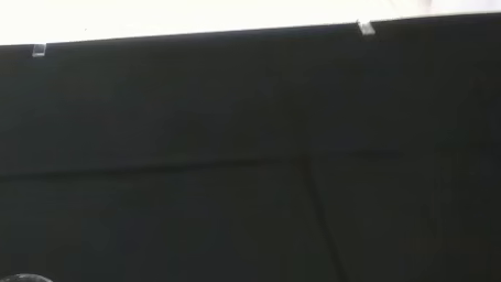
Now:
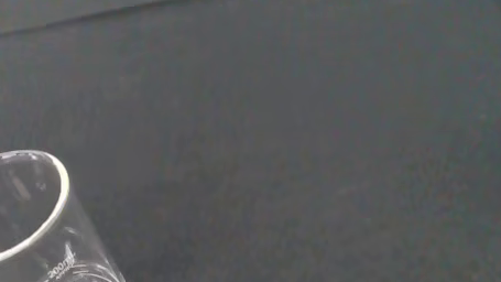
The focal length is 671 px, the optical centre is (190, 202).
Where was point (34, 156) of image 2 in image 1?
[36, 278]
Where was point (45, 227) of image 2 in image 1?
out of view
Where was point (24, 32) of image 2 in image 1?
out of view
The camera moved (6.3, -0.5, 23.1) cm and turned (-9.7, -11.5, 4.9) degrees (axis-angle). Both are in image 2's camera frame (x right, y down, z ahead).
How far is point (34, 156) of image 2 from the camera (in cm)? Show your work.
Match in image 1: (36, 278)
Lens distortion: small
Corrected for the turn = (36, 278) rotated by (9.7, 11.5, -4.9) degrees = (176, 170)
Parallax in x = 176 - 34 = 142 px
Pixels from centre = 176 - 190 = -14 px
Depth = (focal length * move right - pixels from centre * move ahead) / parallax = (671 * 6.3 - (-14) * 23.1) / 142 = (4227.3 - (-323.4)) / 142 = 4550.7 / 142 = 32.0 cm
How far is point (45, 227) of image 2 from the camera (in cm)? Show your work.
Match in image 1: out of view, so can't triangulate
Depth ≈ 29.1 cm
